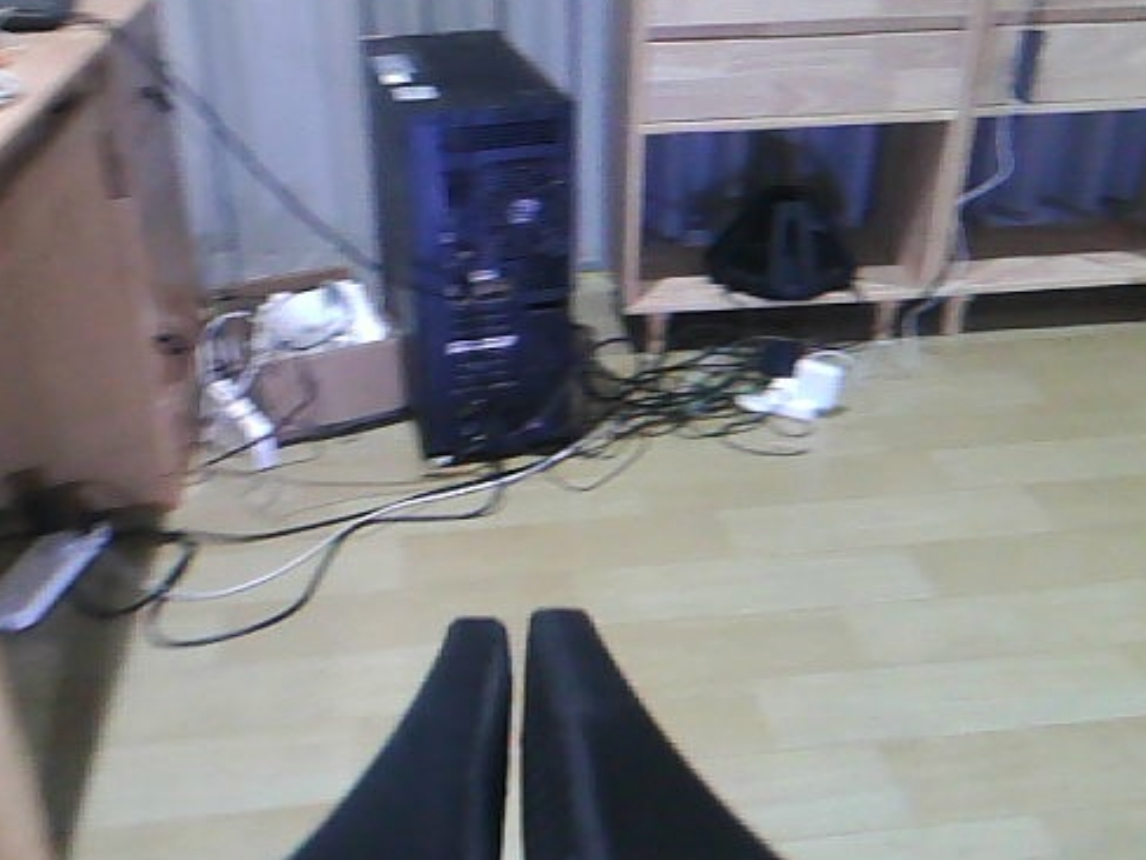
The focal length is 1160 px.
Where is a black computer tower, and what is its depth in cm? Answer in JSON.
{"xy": [475, 142], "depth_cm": 164.4}
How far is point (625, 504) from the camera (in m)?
1.793
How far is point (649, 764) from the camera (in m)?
0.086
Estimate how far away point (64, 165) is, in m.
1.274
